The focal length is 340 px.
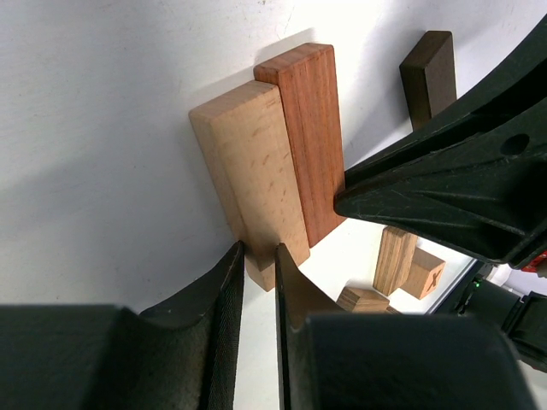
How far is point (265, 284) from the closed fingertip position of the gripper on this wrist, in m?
0.019

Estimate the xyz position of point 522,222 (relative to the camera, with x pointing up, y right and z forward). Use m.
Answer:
(-0.006, 0.099, 0.131)

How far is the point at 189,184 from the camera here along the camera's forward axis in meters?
0.124

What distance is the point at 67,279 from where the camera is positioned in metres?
0.108

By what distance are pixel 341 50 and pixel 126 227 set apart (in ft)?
0.385

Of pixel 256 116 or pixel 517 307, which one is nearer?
pixel 256 116

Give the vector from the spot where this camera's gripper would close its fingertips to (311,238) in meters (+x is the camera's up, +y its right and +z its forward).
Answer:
(0.002, 0.025, 0.014)

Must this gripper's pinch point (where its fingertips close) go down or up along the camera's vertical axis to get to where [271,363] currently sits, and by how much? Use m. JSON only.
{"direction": "down", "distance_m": 0.083}

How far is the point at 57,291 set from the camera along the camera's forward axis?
107 mm

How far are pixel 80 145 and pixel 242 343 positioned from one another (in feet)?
0.443

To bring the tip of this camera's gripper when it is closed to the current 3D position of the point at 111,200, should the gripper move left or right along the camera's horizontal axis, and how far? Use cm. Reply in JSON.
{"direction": "left", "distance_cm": 4.6}

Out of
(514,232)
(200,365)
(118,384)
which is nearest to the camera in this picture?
(118,384)

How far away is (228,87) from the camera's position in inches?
4.69

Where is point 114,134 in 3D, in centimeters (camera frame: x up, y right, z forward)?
(2.2, -4.7, 10.0)

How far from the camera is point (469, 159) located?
12.0 cm

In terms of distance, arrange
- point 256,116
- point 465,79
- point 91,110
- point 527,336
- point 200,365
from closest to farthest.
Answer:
point 200,365 → point 91,110 → point 256,116 → point 465,79 → point 527,336

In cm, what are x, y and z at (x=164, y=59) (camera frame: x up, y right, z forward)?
(4.5, -3.3, 10.1)

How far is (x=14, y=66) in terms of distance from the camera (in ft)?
0.261

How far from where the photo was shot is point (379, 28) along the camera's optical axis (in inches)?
6.28

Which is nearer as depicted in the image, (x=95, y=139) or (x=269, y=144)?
(x=95, y=139)

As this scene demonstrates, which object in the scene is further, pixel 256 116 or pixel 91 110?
pixel 256 116

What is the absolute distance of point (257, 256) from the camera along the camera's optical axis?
14.3cm

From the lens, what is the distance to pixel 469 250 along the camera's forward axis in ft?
0.495

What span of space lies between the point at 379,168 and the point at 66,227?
129mm

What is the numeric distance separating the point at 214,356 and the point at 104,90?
0.080 meters

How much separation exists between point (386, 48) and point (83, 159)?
0.493 feet

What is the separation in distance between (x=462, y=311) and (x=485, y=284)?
0.052 meters
